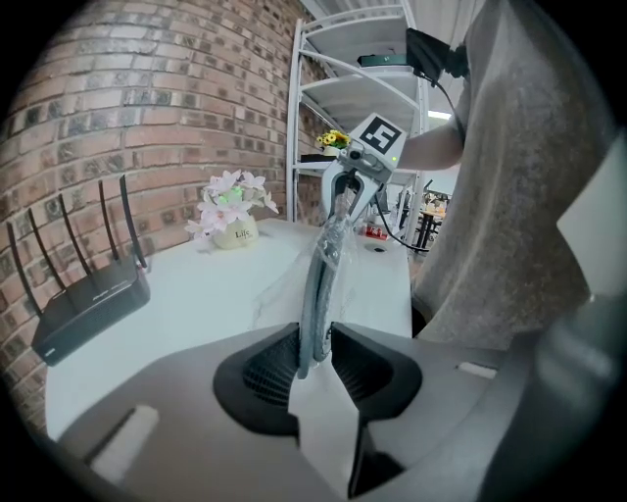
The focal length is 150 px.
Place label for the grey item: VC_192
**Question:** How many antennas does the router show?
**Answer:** The router shows five antennas.

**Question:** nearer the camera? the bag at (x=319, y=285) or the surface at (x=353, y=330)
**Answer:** The surface at (x=353, y=330)

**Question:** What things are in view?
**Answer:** In view are a black router, pink flowers in a pot, a white table, a shelf unit, a brick wall and a second gripper with a black-and-white marker.

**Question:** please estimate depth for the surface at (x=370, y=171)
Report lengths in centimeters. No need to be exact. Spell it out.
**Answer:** Twenty-three centimetres

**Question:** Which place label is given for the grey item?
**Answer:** VC_192

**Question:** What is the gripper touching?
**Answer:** It is touching a long grey item that seems to be wrapped in clear plastic.

